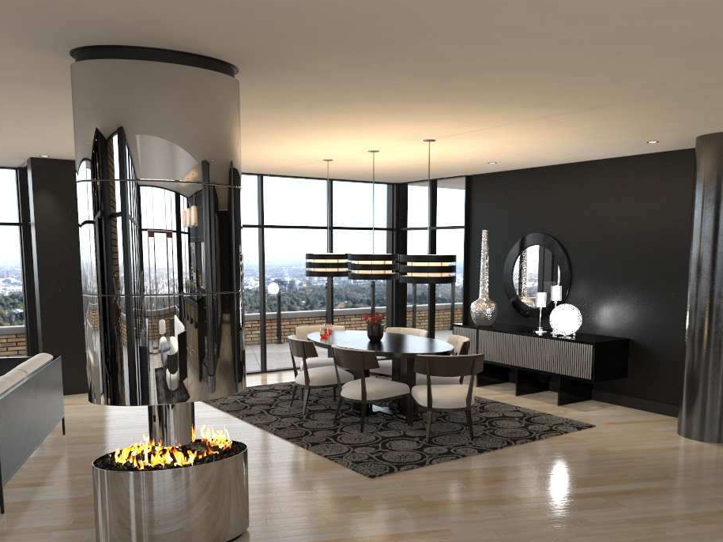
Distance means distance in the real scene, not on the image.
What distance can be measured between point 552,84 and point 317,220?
6.07 m

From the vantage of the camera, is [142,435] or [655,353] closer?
[142,435]

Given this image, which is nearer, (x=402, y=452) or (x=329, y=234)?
(x=402, y=452)

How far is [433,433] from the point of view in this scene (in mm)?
6429

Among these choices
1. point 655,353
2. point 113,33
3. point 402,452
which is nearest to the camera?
point 113,33

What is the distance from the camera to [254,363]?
31.8ft

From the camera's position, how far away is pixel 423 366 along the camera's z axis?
6.12 meters

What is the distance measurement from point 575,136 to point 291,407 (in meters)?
3.96

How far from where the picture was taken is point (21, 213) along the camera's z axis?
8.99 metres

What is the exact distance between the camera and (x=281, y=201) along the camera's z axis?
988 centimetres

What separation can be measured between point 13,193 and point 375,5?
753 centimetres

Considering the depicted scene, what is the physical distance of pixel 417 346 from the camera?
22.7 feet

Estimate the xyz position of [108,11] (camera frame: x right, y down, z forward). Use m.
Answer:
(-1.08, -1.10, 3.15)

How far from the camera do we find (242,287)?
4113 millimetres

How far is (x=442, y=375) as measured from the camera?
6.10 metres

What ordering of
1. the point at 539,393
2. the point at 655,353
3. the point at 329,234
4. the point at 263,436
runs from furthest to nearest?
the point at 329,234, the point at 539,393, the point at 655,353, the point at 263,436

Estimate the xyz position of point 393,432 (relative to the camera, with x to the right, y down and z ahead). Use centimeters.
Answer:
(30, 152, 645)

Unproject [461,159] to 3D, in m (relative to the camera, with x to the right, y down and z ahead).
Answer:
(1.13, -1.25, 8.01)

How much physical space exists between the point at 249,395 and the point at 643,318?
14.8ft

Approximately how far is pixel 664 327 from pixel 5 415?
6.15 meters

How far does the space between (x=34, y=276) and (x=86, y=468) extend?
3.63 meters

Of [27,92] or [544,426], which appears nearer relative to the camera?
[27,92]

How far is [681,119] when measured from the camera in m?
5.54
